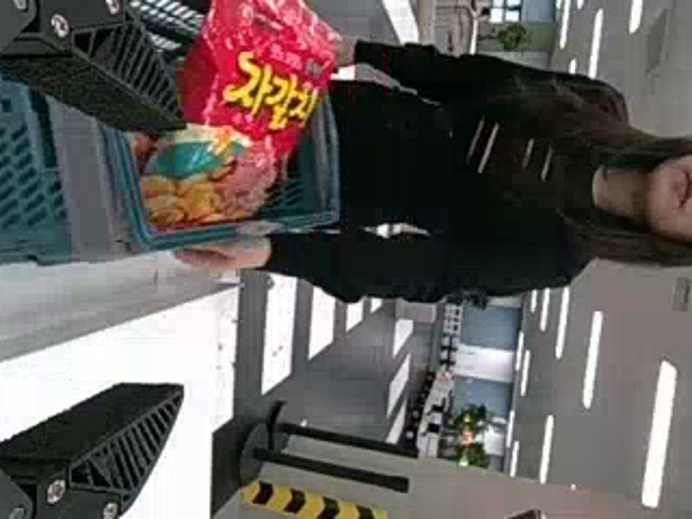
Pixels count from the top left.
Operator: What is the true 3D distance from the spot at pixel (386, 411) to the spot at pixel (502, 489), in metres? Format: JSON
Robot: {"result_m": 4.213}
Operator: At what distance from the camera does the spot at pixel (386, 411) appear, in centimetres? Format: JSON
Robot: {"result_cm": 689.6}
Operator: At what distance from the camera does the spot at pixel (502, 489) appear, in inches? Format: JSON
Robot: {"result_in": 109.7}
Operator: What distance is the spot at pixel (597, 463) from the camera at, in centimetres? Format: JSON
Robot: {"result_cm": 528.9}
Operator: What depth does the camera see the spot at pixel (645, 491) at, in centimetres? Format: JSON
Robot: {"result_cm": 381.8}
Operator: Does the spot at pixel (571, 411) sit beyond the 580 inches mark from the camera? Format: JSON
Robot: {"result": false}
